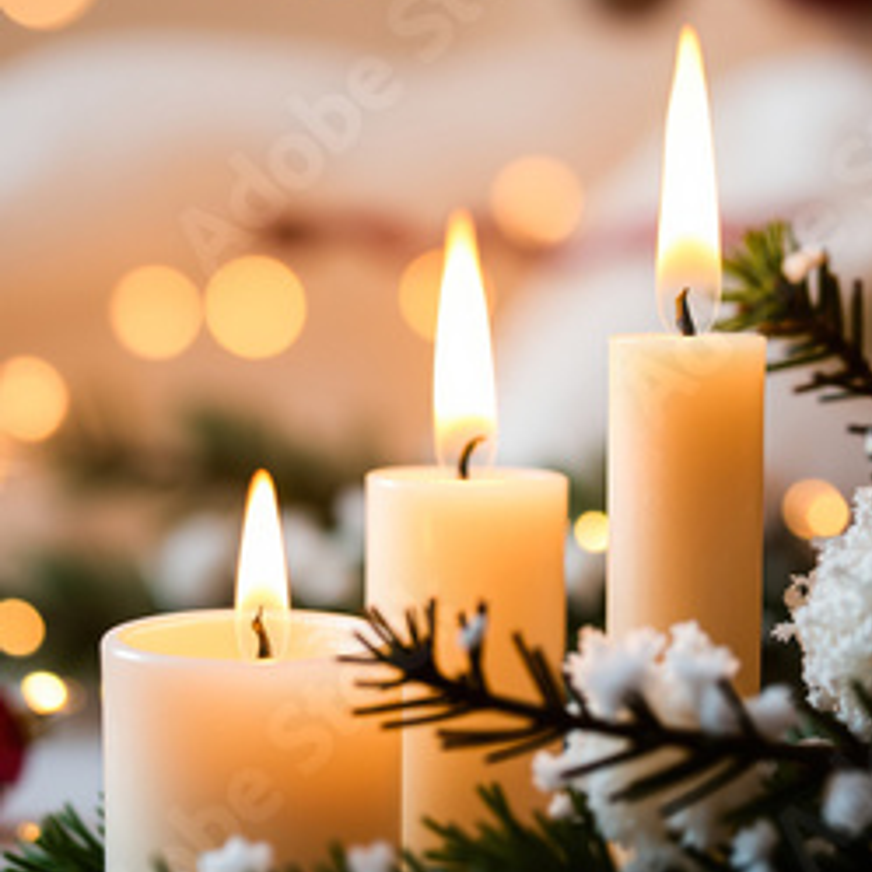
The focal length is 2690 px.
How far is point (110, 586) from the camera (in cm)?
90.0
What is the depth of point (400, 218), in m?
1.04
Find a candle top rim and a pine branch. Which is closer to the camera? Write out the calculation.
Candle top rim: pixel (229, 625), depth ≈ 57.8 cm
Pine branch: pixel (558, 712), depth ≈ 46.1 cm
Comparison: 46.1 < 57.8
Closer to the camera: pine branch
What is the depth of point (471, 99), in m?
1.03
